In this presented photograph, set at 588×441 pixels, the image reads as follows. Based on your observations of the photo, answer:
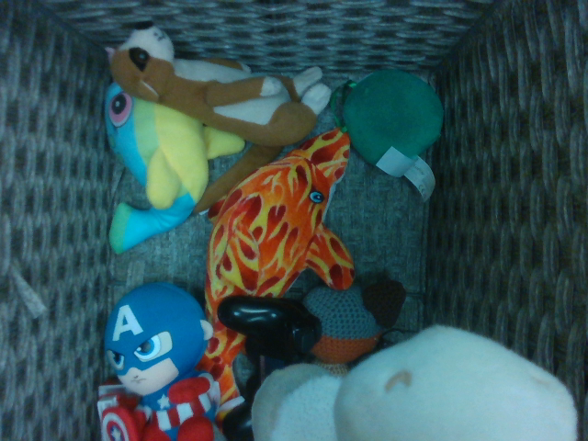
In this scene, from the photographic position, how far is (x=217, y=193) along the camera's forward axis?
1.412 feet
